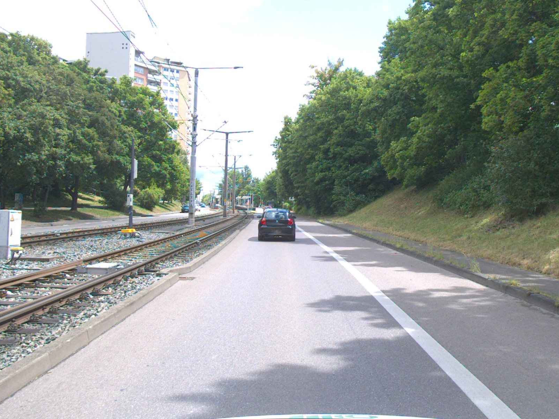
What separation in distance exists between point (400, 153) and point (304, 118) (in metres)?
39.3

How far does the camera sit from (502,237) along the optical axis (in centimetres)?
1730

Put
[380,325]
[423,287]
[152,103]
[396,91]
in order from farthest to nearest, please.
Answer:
1. [152,103]
2. [396,91]
3. [423,287]
4. [380,325]

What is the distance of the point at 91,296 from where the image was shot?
31.3ft

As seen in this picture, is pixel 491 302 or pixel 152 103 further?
pixel 152 103

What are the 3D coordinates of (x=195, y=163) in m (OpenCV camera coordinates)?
(-5.90, -3.08, 40.09)

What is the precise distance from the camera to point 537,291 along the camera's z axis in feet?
31.4

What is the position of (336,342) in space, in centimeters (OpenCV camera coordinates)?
(68, 150, 666)

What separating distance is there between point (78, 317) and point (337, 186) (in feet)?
175

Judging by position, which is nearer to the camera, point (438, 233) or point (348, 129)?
point (438, 233)

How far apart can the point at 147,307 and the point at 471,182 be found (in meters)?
20.1

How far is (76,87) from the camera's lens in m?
40.9

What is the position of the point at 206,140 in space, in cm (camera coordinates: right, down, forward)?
(-518, -466, 4024)

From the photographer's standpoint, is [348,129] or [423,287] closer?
[423,287]

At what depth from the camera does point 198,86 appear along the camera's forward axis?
133ft

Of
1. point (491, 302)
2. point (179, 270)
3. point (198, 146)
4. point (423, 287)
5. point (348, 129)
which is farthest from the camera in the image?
point (348, 129)

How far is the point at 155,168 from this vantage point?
65119 millimetres

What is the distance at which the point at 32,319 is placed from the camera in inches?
296

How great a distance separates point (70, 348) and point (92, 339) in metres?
0.62

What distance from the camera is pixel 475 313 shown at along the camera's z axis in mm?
8366

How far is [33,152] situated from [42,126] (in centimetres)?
157

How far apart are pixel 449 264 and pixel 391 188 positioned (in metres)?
45.1

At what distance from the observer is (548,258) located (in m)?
13.0
